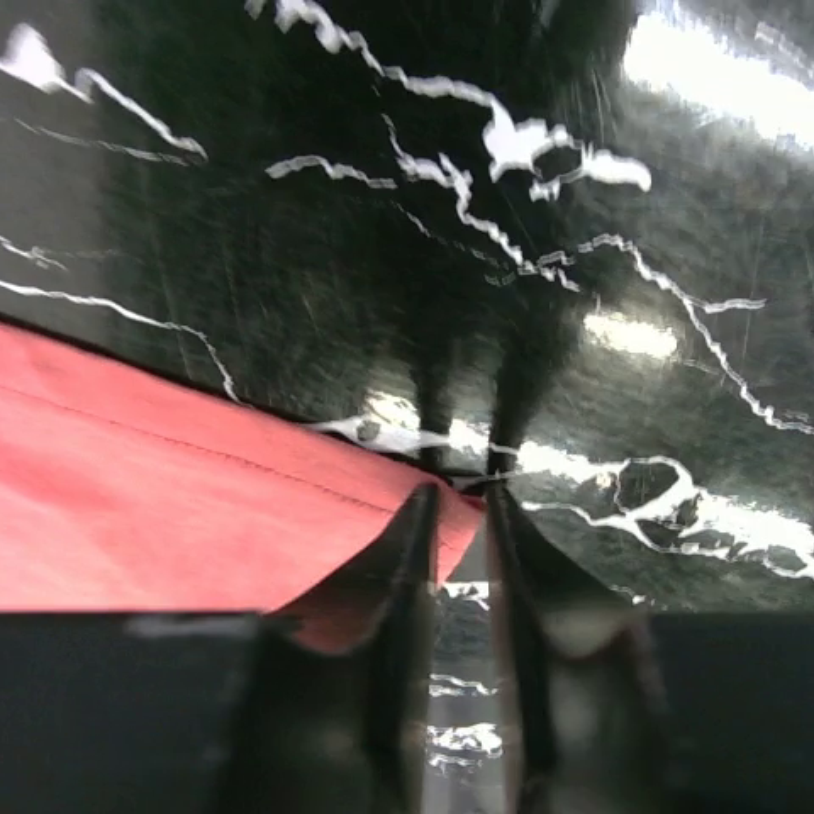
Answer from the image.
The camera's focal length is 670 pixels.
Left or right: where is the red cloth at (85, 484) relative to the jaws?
left
